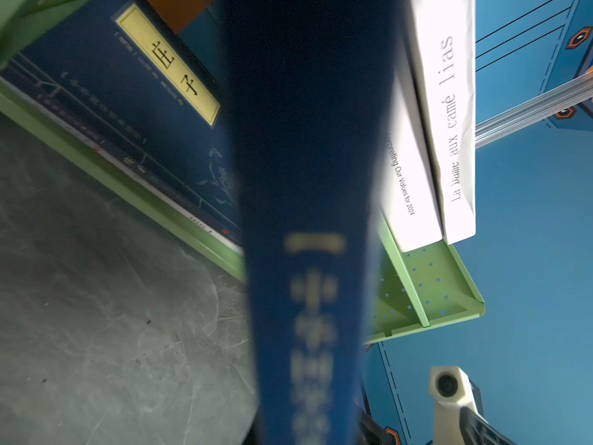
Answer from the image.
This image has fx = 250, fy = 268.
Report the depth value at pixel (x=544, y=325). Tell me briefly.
Close to 0.518 meters.
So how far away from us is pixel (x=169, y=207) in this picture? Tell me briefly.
Estimated at 0.200 meters.
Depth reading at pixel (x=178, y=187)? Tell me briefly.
That's 0.194 meters.
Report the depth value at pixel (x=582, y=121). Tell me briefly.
Around 0.608 meters.
